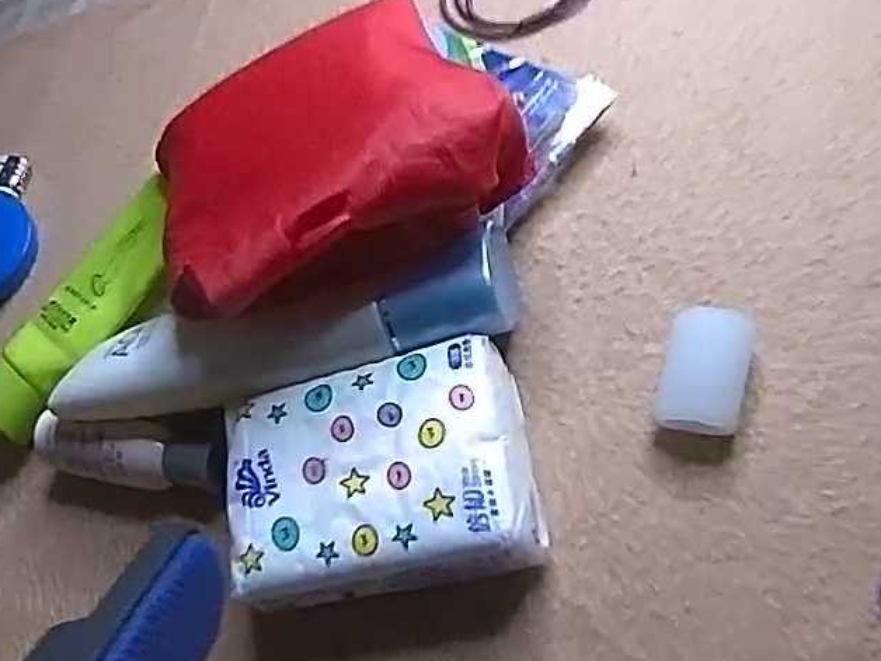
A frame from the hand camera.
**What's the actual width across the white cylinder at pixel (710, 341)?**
21 millimeters.

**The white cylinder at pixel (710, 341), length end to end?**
32 millimeters.

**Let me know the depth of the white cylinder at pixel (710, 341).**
207 millimeters.

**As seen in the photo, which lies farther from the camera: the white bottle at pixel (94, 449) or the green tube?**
The green tube.

